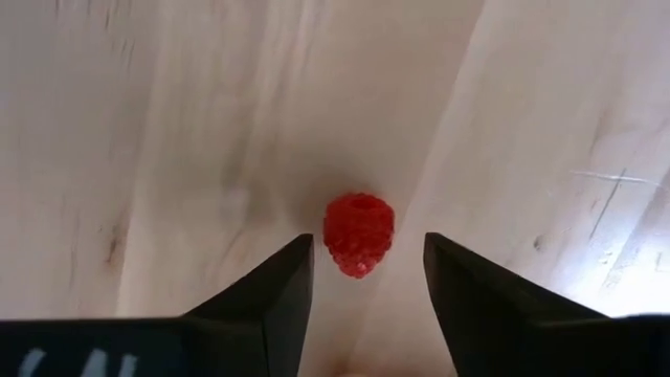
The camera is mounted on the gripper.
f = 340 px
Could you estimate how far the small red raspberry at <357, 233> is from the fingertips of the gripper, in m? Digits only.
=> 0.007
